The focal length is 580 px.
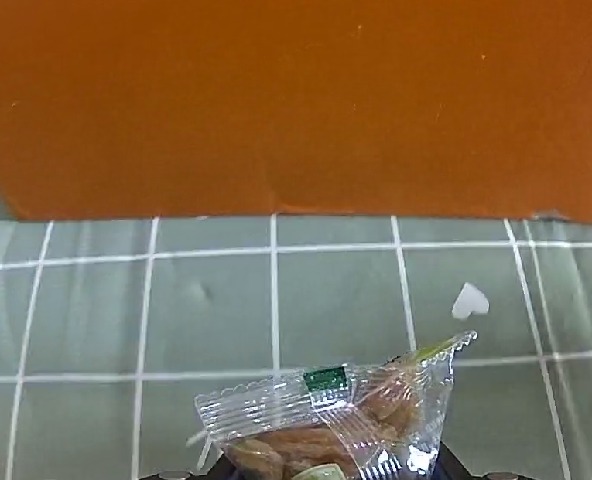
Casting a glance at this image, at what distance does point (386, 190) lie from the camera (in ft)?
0.68

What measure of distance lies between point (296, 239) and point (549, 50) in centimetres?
11.3

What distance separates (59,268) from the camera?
8.31 inches

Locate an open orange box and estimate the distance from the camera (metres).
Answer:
(341, 69), 0.164 metres

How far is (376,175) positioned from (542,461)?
0.11 m

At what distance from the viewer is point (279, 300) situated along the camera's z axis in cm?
20.2

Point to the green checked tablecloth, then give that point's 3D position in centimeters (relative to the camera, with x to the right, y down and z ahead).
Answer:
[31, 294], at (-10.2, 1.8, 20.5)

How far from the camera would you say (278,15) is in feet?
0.49

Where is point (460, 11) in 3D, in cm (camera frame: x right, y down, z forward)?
(4.3, -6.4, 14.6)

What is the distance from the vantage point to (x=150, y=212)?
22.0 centimetres

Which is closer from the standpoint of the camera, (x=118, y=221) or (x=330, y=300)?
(x=330, y=300)

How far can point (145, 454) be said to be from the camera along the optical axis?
17.0 centimetres

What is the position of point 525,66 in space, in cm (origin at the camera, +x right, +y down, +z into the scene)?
(6.7, -5.4, 15.9)

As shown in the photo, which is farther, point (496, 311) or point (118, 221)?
point (118, 221)

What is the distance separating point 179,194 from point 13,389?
93 millimetres

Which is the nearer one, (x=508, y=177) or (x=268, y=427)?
(x=268, y=427)

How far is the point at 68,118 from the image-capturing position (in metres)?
0.18

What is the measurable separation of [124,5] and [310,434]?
12.1 cm

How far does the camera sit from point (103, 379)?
185mm
